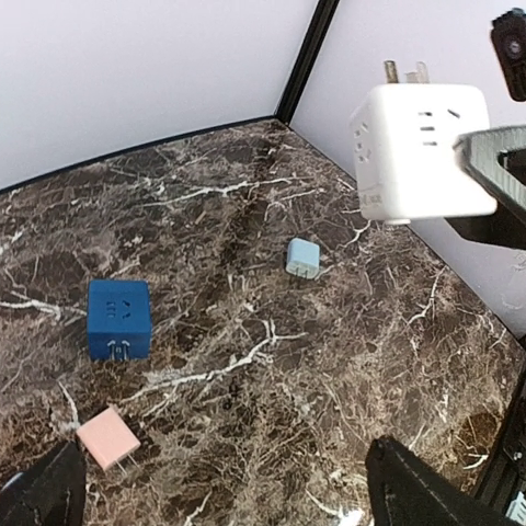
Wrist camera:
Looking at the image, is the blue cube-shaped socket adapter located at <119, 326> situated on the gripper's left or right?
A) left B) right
A
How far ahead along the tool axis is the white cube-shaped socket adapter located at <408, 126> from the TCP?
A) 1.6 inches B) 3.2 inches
B
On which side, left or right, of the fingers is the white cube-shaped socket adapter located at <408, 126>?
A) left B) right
B
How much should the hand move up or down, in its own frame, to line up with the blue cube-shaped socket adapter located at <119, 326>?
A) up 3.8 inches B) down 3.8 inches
B
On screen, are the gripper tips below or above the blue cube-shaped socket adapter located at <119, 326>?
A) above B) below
B
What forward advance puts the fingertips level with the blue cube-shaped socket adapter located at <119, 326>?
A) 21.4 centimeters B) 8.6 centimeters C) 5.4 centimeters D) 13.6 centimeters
A
